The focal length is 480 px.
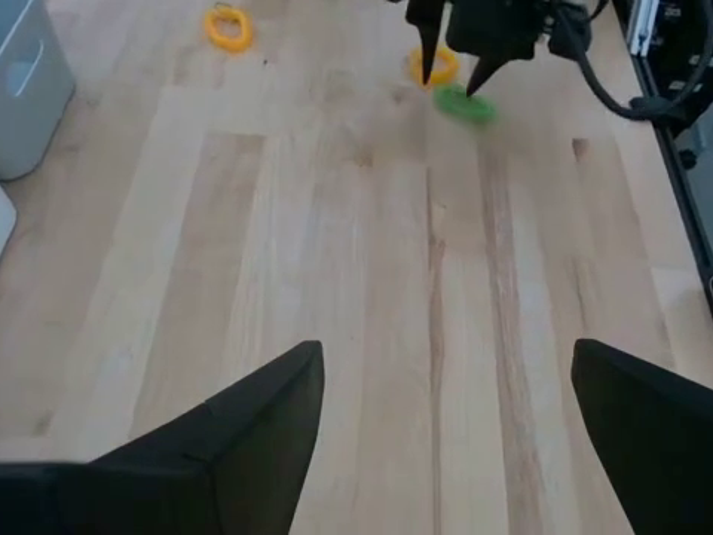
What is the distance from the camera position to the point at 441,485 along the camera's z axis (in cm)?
29.2

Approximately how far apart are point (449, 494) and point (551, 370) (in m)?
0.112

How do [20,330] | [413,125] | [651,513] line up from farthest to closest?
[413,125], [20,330], [651,513]

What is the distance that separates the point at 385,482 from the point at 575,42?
33.9 cm

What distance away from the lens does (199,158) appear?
402 millimetres

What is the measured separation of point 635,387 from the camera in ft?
0.253

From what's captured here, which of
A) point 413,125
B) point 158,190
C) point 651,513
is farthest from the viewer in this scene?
point 413,125

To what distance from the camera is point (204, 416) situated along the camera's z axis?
72 mm

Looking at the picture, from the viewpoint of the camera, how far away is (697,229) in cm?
39.3

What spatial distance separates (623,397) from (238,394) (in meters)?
0.066

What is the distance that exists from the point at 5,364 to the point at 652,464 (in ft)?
1.186

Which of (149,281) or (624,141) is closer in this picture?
(149,281)

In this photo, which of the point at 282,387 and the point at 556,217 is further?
the point at 556,217

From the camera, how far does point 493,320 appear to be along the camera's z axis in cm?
34.6

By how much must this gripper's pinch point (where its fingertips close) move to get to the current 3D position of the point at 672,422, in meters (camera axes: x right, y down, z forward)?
(0.028, 0.003, -0.040)

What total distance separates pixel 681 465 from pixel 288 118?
409 millimetres

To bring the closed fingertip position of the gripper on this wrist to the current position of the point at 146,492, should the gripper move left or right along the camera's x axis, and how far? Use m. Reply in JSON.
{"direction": "left", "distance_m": 0.040}

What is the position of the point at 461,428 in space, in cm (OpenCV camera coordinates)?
(6.9, 10.5, 30.9)

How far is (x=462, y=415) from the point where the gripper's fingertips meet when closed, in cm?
22.5

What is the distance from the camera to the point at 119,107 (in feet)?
1.386

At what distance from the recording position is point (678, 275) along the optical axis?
372 millimetres

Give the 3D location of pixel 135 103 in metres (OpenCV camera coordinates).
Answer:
(-0.186, -0.139, 0.425)

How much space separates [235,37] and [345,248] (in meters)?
0.252

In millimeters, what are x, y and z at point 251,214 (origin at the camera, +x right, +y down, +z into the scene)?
(-79, -40, 378)

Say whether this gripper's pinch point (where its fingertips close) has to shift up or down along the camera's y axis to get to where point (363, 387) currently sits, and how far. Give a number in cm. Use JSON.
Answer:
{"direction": "down", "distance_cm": 5.9}

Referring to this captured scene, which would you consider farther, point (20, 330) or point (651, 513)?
point (20, 330)

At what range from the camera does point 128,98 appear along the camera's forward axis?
428 mm
